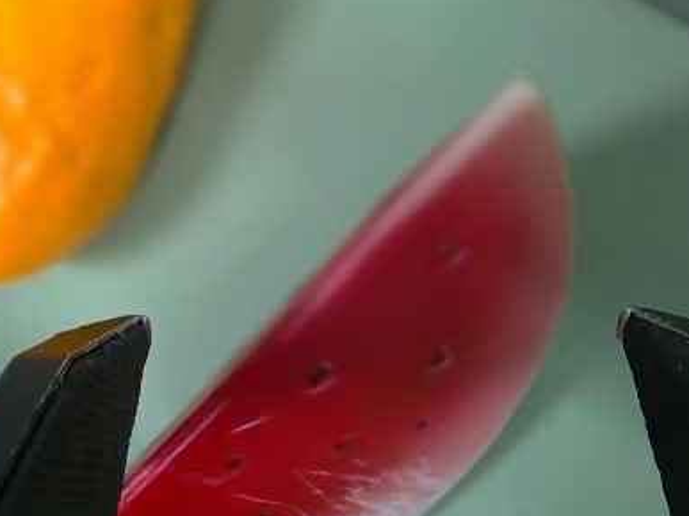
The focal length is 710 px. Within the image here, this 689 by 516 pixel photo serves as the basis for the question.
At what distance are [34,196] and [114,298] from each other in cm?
4.0

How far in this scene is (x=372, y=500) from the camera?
0.122m

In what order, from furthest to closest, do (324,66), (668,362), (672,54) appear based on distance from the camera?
(324,66), (672,54), (668,362)

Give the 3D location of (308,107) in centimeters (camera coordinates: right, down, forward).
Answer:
(-0.8, -3.4, 15.8)

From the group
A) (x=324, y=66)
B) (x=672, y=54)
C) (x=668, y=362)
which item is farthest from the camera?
(x=324, y=66)

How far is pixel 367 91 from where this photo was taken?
0.501 feet

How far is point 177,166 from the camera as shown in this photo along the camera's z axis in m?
0.170

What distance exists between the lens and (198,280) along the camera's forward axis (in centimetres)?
16.6

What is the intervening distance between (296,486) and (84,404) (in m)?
0.047

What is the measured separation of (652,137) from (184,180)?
0.102 m

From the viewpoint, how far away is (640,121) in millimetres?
127

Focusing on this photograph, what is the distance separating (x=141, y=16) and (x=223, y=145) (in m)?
0.034

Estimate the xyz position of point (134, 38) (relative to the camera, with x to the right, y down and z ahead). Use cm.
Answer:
(-4.4, -4.6, 14.7)

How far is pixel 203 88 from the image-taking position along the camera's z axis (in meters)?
0.169

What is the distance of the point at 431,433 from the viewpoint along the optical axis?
4.60 inches

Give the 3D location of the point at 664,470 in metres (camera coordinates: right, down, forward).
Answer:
(0.041, 0.027, 0.090)

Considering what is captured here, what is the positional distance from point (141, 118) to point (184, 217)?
0.084 feet

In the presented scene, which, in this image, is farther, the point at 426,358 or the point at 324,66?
the point at 324,66

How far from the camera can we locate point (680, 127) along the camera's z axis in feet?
0.408

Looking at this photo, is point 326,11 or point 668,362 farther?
point 326,11

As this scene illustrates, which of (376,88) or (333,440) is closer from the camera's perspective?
(333,440)

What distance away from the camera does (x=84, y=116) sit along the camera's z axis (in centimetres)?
14.5

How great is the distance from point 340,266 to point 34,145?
0.269ft
